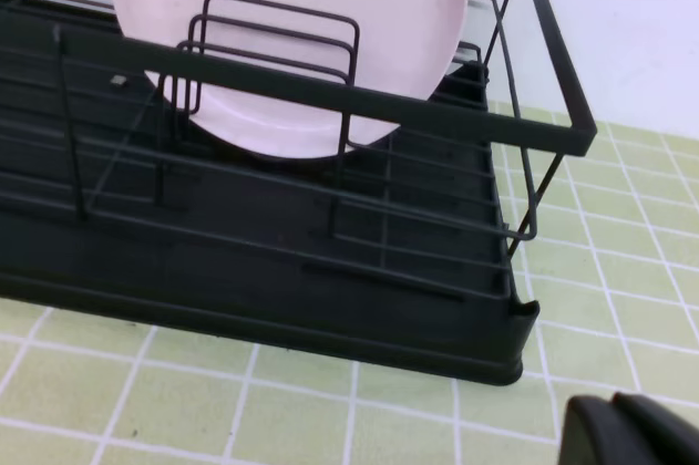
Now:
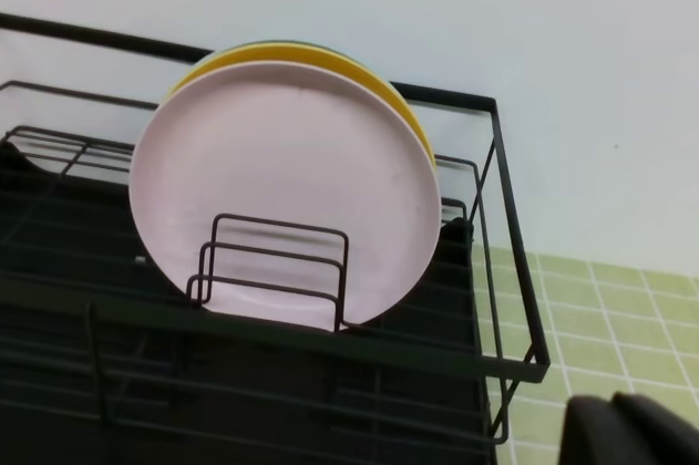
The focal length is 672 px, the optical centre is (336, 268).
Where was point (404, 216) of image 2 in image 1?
[425, 10]
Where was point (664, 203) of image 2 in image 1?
[692, 53]
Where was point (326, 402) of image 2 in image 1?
[328, 217]
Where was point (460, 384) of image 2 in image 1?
[474, 210]
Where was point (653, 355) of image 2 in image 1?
[673, 208]
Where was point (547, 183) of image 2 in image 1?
[571, 25]
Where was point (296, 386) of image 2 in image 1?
[295, 201]
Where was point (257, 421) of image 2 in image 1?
[252, 228]
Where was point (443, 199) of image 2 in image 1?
[456, 42]
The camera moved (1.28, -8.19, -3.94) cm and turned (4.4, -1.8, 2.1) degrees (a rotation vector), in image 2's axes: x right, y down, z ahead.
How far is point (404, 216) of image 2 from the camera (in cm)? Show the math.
Match in image 1: (425, 10)
Lens distortion: small
Without the rotation = (425, 10) rotated by (-4.4, 1.8, -2.1) degrees = (436, 63)
Disparity in y = 63 − 216 = -153 px
Pixels from centre = 63 − 268 = -205 px
Depth = (focal length × move down − pixels from centre × move ahead) ÷ disparity = (672 × (-8.19) − (-205) × (-3.94)) ÷ (-153) = (-5503.68 − 807.7) ÷ (-153) = -6311.38 ÷ (-153) = 41.3 cm
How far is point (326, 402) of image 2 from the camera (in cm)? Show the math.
Match in image 1: (328, 217)
Lens distortion: small
Without the rotation = (328, 217) rotated by (-4.4, 1.8, -2.1) degrees = (348, 269)
Disparity in y = 269 − 402 = -133 px
Pixels from centre = 269 − 268 = 1 px
Depth = (focal length × move down − pixels from centre × move ahead) ÷ disparity = (672 × (-8.19) − 1 × (-3.94)) ÷ (-133) = (-5503.68 − (-3.94)) ÷ (-133) = -5499.74 ÷ (-133) = 41.4 cm
